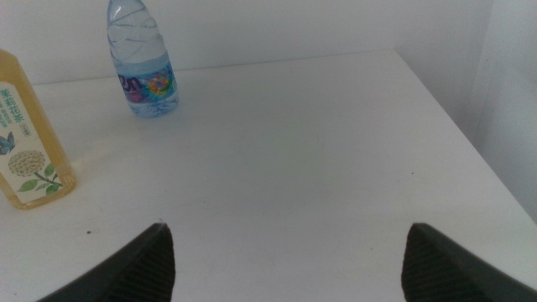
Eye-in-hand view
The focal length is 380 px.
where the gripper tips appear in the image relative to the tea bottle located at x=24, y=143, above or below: below
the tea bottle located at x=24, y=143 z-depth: 0.34 m
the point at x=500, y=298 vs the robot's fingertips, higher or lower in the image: lower
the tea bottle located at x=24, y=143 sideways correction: left: 0.22 m
